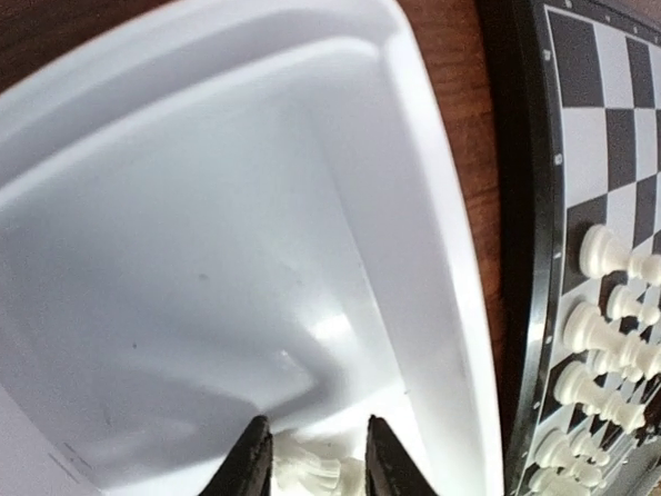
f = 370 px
You point straight at the bigger white chessman located at (588, 331) after moving 3.8 in right and 0.5 in up.
Along the gripper's pointing direction, the white pawn located at (622, 304) lies ahead of the fingertips by 1.5 in.
Seen from the wrist camera, the white pawn located at (622, 304) is offset from the fingertips by 5.2 in right.
Along the gripper's own axes, the board located at (573, 59) is offset from the fingertips by 3.2 in right, 4.0 in up and 1.8 in forward.
Depth-wise, along the approach, the bigger white chessman located at (588, 331) lies in front of the fingers by 0.9 in.
The gripper, to aim squarely at the white pawn located at (622, 304), must move in the image up.
